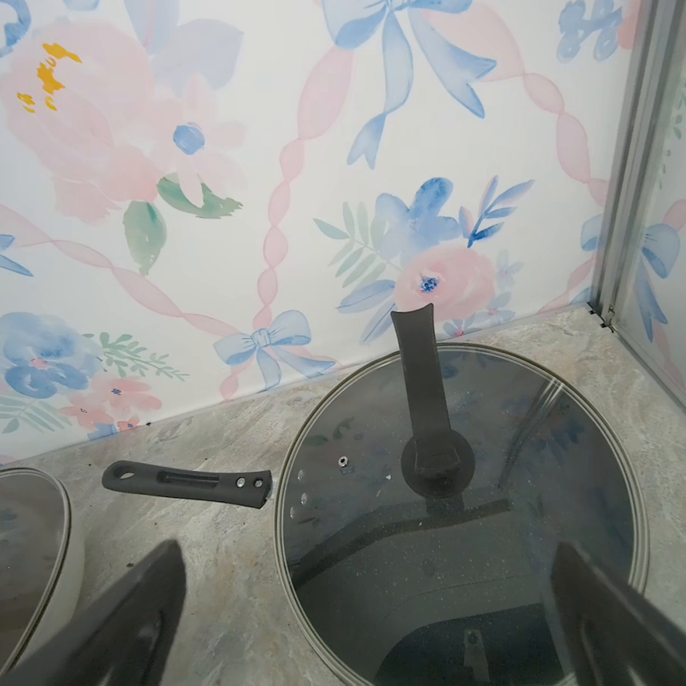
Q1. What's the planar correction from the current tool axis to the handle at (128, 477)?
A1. It's 0.255 m left and 0.200 m down in the gripper's frame.

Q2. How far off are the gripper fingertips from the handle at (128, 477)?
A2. Close to 0.396 m.

